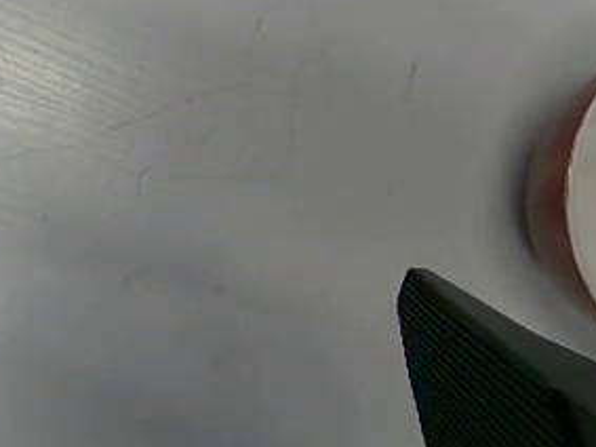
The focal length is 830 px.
| the point at (x=154, y=62) depth (from camera) (millimeters) | 296 |
| lens-to-point at (x=163, y=207) distance (millimeters) | 301 |
| the point at (x=575, y=41) depth (from camera) (millimeters) | 346 |
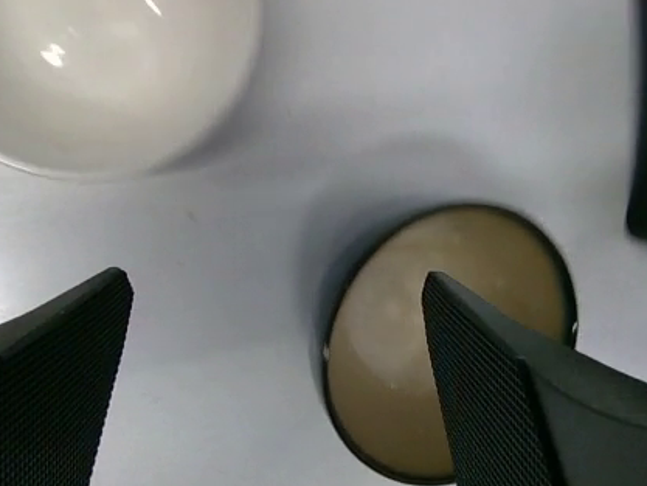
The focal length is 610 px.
| the point at (x=464, y=148) depth (from camera) (millimeters) | 324 |
| lens-to-point at (x=356, y=95) distance (millimeters) | 295 |
| the point at (x=506, y=185) depth (from camera) (millimeters) | 338 |
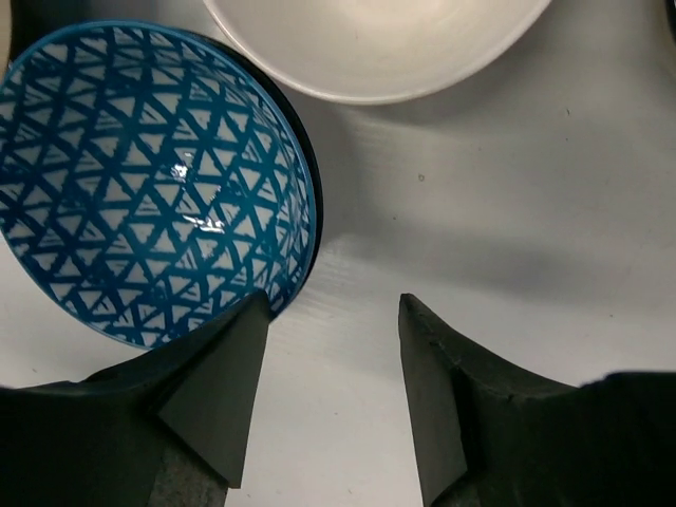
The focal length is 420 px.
| the point at (x=284, y=207) depth (from camera) (millimeters) | 173 |
| lens-to-point at (x=111, y=235) distance (millimeters) | 178 |
| the point at (x=588, y=72) depth (from camera) (millimeters) | 162 |
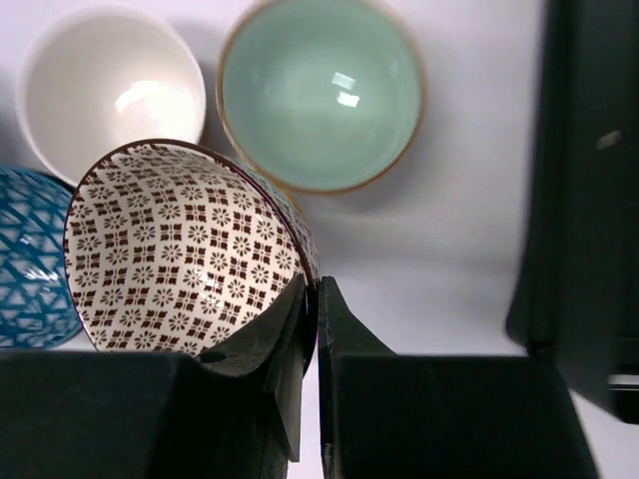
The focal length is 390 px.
| the point at (x=20, y=146) depth (from camera) (millimeters) | 298 |
| lens-to-point at (x=136, y=219) distance (millimeters) | 170 |
| the point at (x=597, y=391) depth (from camera) (millimeters) | 222 |
